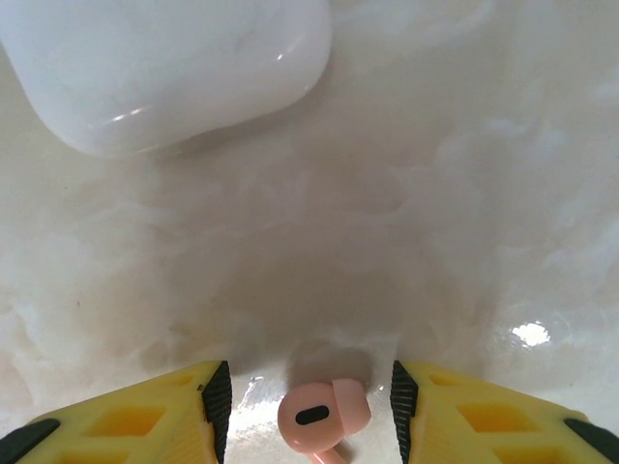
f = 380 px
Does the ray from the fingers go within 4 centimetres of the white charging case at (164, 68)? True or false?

False.

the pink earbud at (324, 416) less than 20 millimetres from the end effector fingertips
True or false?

True.

